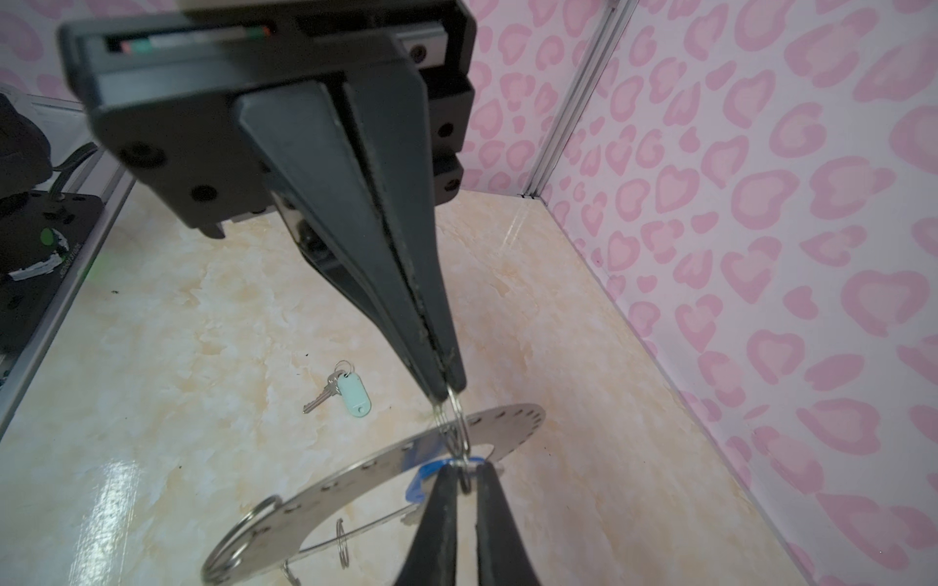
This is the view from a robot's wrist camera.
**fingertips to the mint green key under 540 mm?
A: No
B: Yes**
B

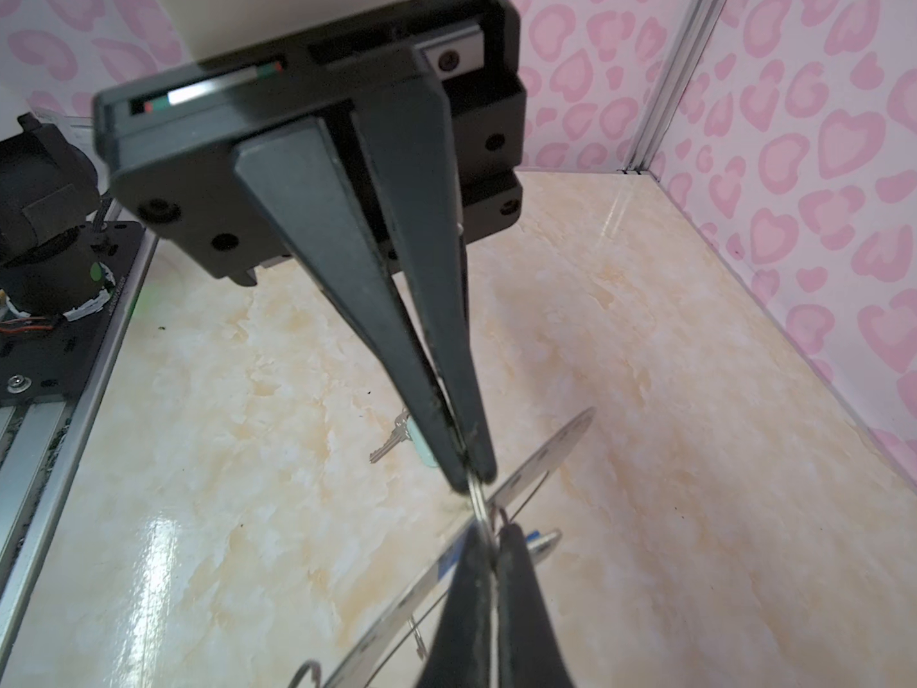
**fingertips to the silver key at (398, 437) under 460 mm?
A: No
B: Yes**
B

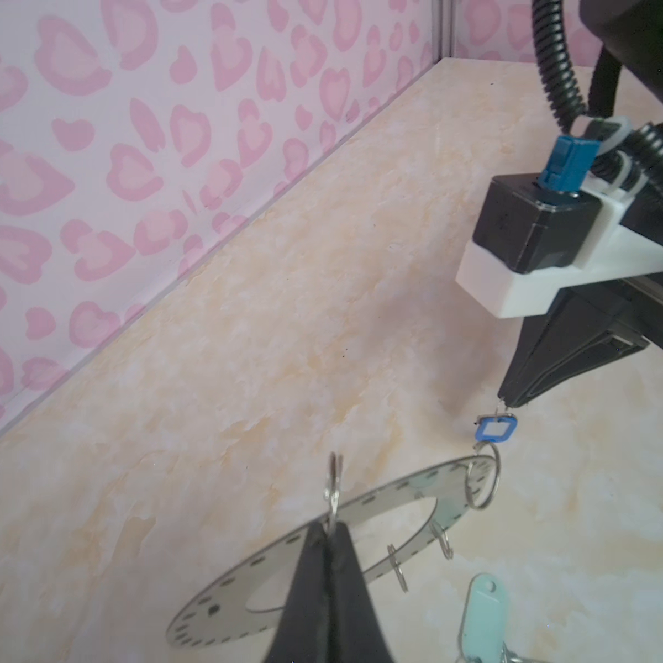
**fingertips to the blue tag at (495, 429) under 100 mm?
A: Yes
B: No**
B

